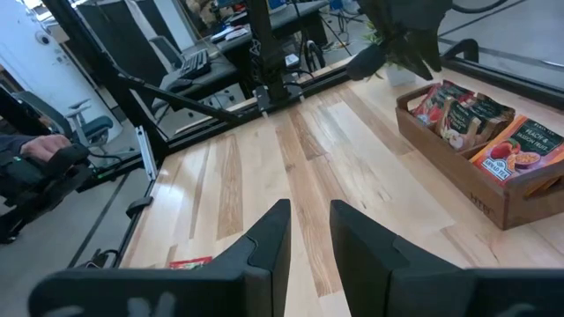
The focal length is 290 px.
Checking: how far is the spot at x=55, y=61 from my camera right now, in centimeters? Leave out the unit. 356.0
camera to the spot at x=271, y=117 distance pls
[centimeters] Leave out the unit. 75.5
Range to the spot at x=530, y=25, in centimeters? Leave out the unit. 256.1
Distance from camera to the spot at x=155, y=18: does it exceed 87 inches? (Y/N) Y
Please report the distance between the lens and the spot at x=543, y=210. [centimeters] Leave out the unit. 28.6
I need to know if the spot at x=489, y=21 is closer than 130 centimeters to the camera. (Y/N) N
